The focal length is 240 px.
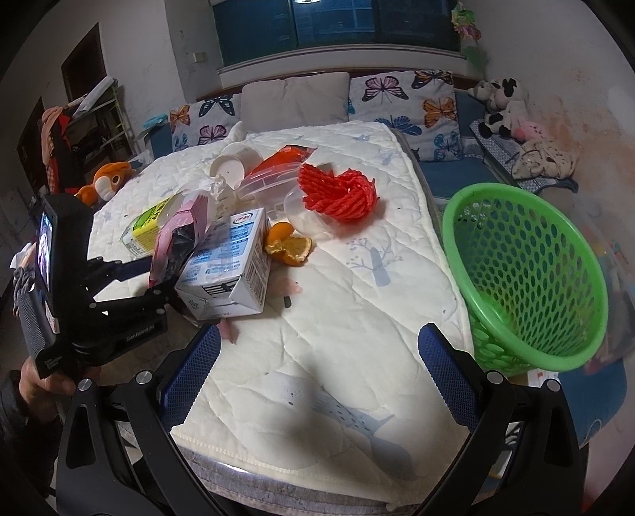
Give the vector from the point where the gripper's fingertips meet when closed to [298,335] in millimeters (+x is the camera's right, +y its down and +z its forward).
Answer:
(-17, 24, 52)

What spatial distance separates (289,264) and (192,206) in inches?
4.18

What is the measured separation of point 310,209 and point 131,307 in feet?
0.55

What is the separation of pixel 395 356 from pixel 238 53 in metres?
2.44

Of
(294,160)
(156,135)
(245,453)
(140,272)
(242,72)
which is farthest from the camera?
(242,72)

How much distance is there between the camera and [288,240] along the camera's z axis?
0.743 ft

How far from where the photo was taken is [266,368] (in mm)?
164

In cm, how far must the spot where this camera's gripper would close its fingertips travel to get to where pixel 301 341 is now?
5.7

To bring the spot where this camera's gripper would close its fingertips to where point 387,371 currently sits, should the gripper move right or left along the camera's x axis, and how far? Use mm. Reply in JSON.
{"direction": "right", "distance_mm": 46}

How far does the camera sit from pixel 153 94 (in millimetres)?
1197

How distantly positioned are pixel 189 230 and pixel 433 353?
0.624 ft

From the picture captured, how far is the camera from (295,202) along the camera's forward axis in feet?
0.79

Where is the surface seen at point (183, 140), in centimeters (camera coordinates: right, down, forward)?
(-80.5, -68.7, 117.1)

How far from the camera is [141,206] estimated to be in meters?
0.41

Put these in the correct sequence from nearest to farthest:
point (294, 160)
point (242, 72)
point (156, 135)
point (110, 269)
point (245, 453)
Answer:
point (245, 453), point (110, 269), point (294, 160), point (156, 135), point (242, 72)

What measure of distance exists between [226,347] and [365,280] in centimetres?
13.1

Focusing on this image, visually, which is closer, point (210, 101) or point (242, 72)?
point (210, 101)

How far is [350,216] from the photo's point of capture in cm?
23.6

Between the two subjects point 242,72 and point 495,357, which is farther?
point 242,72

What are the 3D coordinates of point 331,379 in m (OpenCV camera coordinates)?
(0.009, 0.085, 0.153)

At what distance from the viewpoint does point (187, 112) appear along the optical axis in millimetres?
1080

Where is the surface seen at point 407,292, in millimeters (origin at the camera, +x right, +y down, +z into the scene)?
(74, 31, 195)

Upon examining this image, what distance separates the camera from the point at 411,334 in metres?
0.17

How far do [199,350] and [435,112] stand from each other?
126.6 centimetres

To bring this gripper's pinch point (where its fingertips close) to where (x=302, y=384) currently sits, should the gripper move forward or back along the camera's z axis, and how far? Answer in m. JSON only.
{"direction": "forward", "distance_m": 0.024}

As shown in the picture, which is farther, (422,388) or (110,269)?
(110,269)

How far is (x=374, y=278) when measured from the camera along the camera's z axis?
21.1 cm
